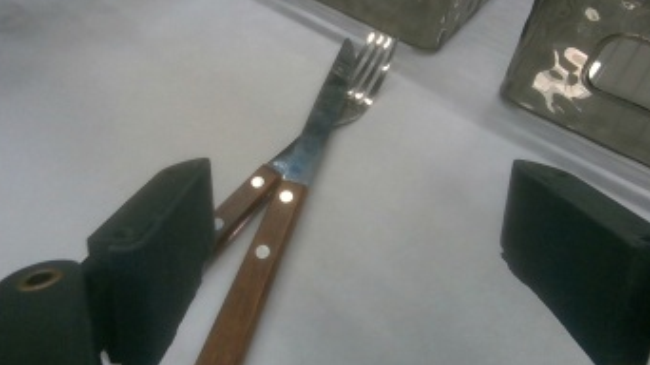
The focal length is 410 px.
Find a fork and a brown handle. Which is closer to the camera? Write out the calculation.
Fork: at (246, 198), depth ≈ 18.6 cm
Brown handle: at (221, 358), depth ≈ 14.6 cm
Depths: 14.6 < 18.6
Answer: brown handle
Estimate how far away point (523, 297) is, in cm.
16.6
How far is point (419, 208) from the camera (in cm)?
19.2
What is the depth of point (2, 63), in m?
0.26
